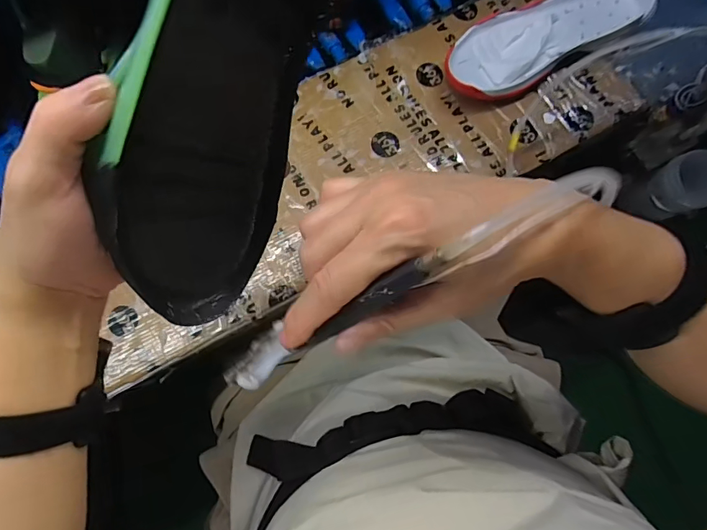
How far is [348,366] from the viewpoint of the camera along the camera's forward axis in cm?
57.3

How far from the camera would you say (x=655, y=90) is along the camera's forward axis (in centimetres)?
54.3

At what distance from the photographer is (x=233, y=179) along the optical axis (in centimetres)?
25.7

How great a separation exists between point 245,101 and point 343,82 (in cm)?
33.4

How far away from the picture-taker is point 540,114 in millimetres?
541

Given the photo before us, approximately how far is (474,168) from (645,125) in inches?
9.11

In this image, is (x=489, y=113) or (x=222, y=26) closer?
(x=222, y=26)

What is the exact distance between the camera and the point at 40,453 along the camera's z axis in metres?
0.238

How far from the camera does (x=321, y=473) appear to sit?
1.147 feet

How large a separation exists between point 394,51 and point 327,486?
47.7 cm

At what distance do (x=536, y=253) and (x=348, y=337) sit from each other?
0.099 meters

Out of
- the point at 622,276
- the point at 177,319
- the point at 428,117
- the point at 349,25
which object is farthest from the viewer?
the point at 349,25

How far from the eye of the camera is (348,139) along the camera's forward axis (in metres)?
0.523

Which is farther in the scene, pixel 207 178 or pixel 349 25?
pixel 349 25

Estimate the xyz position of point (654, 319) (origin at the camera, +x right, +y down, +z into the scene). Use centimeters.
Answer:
(16.3, 2.9, 25.4)

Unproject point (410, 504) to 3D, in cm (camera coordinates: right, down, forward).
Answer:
(3.4, 14.7, 27.7)

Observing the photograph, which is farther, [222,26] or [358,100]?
[358,100]

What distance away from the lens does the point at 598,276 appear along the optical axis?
233 millimetres

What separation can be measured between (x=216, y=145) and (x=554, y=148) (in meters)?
0.426

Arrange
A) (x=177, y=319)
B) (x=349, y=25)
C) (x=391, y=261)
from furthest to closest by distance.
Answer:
(x=349, y=25), (x=177, y=319), (x=391, y=261)

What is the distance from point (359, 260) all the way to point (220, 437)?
1.596 ft

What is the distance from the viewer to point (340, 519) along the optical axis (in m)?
0.291

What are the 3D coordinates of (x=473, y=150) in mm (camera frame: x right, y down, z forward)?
(138, -133, 530)
